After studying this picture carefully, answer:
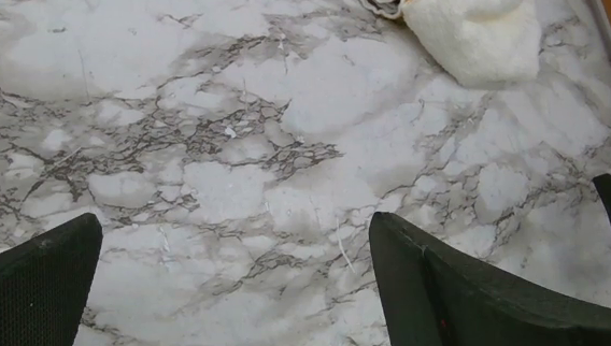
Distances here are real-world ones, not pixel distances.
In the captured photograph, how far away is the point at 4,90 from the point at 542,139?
47.6cm

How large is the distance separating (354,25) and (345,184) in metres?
0.142

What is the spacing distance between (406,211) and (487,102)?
0.158 m

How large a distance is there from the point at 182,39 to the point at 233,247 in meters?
0.149

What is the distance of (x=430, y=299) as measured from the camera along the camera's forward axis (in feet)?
0.343

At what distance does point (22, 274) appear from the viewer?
9.3 centimetres

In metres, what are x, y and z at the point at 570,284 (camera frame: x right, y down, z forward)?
(0.244, 0.103, 0.459)

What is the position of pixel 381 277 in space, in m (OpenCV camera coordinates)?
(0.022, 0.032, 0.145)

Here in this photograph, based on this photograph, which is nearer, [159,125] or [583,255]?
[159,125]

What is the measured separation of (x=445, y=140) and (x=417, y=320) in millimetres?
331

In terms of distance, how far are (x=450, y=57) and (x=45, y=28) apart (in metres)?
0.323

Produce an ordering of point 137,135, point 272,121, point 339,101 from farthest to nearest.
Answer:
point 339,101
point 272,121
point 137,135

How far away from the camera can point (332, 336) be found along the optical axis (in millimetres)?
323

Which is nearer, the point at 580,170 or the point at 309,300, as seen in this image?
the point at 309,300

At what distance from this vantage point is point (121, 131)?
28.2 centimetres

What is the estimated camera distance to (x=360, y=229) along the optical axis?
356mm

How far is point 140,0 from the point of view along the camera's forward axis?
0.309 meters

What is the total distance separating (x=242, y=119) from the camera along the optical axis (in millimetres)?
327

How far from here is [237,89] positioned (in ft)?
1.085

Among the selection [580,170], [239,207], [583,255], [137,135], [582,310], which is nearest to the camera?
[582,310]

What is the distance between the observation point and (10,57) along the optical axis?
0.848 feet

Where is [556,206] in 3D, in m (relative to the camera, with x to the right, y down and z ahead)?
(0.241, 0.032, 0.476)

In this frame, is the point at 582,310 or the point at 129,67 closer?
the point at 582,310
